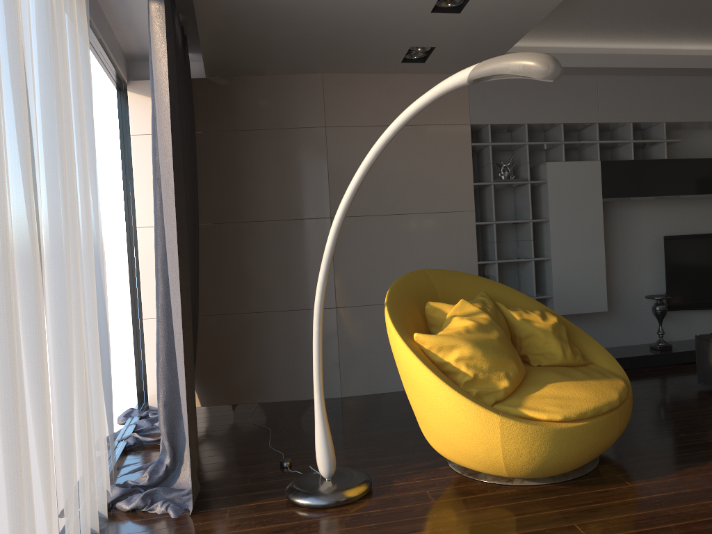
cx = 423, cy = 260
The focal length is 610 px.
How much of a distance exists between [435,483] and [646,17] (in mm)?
3521

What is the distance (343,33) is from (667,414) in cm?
314

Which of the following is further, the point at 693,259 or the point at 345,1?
the point at 693,259

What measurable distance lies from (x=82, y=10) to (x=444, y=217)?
2.82 m

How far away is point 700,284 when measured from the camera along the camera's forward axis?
18.7 ft

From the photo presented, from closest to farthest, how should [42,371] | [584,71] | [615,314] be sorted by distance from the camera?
[42,371]
[584,71]
[615,314]

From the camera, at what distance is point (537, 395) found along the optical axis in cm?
285

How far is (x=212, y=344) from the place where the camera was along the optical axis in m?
4.68

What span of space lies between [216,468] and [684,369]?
372cm

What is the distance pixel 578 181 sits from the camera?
5139mm

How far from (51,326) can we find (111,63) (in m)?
2.56

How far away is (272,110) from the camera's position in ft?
15.3

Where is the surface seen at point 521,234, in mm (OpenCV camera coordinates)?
(848, -226, 5259)

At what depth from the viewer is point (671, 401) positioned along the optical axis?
4.13m

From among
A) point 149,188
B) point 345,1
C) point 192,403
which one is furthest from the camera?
point 149,188

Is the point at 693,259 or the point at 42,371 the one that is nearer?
the point at 42,371

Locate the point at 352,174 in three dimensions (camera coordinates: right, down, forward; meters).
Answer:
(-0.54, -0.67, 4.73)

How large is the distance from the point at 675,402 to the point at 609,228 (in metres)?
1.97

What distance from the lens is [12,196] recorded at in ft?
5.96

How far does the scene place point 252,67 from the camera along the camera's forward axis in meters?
4.45

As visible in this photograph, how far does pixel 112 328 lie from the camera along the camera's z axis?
3.64 meters

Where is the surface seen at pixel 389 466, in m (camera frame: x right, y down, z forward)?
(-0.18, 1.07, 3.20)

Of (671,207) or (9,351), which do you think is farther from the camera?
(671,207)
